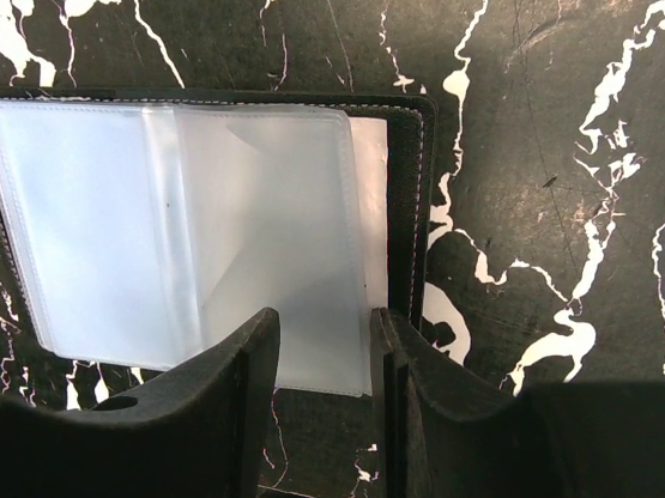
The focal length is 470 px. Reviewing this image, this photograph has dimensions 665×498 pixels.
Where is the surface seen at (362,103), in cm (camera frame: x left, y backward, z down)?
(-0.9, -13.5, -4.1)

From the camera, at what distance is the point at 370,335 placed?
6.02 inches

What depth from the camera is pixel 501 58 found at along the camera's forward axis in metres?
0.13

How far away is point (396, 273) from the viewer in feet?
0.49

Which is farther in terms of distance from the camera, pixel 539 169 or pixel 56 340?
pixel 56 340

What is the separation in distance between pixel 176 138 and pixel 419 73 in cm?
7.4

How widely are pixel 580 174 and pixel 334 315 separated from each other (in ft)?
0.28

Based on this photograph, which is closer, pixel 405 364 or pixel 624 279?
pixel 405 364

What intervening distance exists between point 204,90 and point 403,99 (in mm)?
62

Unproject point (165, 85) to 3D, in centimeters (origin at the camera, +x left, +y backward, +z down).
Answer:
(5.2, -15.0, -5.1)

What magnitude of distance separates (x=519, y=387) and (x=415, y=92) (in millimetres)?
107

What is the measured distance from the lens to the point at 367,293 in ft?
0.50

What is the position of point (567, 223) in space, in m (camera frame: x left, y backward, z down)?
(-0.071, -0.140, -0.008)

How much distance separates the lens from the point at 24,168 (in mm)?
159

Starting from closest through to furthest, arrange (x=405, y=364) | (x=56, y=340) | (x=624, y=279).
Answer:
1. (x=405, y=364)
2. (x=624, y=279)
3. (x=56, y=340)

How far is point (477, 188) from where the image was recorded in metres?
0.14

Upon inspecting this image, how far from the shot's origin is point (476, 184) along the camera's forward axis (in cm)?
14.2

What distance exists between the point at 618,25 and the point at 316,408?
160mm

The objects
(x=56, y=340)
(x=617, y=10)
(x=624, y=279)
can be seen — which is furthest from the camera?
(x=56, y=340)

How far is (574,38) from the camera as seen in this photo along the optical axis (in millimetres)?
123

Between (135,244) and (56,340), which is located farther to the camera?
(56,340)

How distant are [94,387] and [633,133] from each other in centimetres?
22.3

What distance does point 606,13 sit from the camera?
0.12 meters
